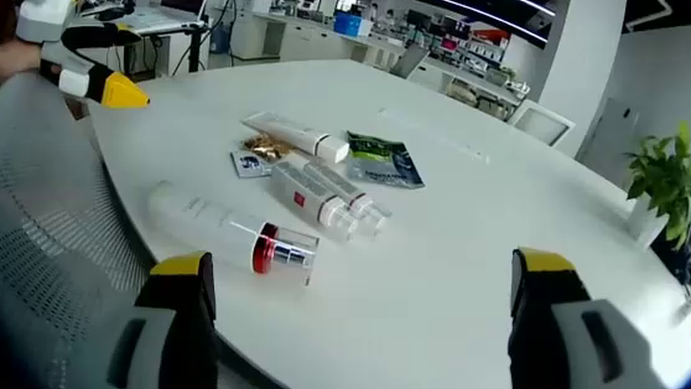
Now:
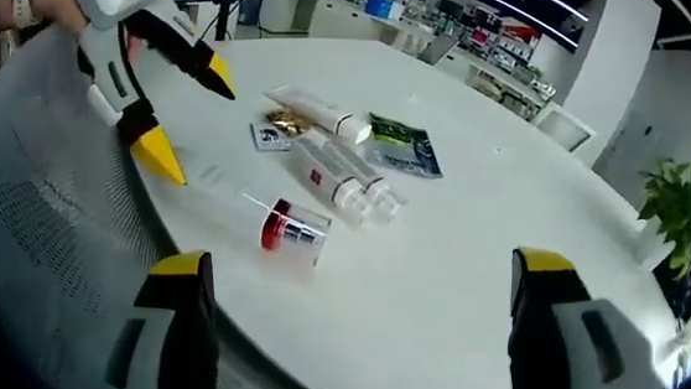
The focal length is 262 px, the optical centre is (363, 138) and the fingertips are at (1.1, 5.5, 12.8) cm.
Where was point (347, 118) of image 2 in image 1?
[324, 138]
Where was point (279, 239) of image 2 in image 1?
[269, 262]
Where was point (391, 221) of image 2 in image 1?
[378, 234]
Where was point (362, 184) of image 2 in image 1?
[345, 201]
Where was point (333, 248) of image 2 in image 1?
[323, 265]
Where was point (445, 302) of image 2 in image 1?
[441, 307]
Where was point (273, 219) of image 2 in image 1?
[261, 243]
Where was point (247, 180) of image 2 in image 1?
[231, 208]
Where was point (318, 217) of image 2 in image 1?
[306, 237]
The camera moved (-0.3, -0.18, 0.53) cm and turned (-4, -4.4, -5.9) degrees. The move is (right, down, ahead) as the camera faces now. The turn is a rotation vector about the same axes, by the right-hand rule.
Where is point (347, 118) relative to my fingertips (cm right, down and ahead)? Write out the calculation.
In image 1: (324, 138)
Lens distortion: small
Without the rotation = (324, 138) rotated by (4, 4.4, 5.9) degrees = (345, 117)
Parallax in x = 345 - 347 = -2 px, too small to triangulate
Depth by eye ~ 38.1 cm
Right of the camera = (x - centre x) * depth / focal length = (347 - 363) * 38.1 / 262 = -2.3 cm
Down from the camera = (y - centre y) * depth / focal length = (118 - 138) * 38.1 / 262 = -2.9 cm
Offset = (right, down, depth) - fingertips = (-2.3, -2.9, 38.1) - (1.1, 5.5, 12.8) = (-3.4, -8.4, 25.3) cm
Between the fingers? no
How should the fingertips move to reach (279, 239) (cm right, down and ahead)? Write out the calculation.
In image 1: (269, 262)
Lens distortion: too large to triangulate
Depth by eye ~ 18.5 cm
Right of the camera ~ -6.6 cm
Down from the camera ~ 7.9 cm
Offset = (right, down, depth) - fingertips = (-6.6, 7.9, 18.5) - (1.1, 5.5, 12.8) = (-7.7, 2.4, 5.7) cm
Between the fingers? no
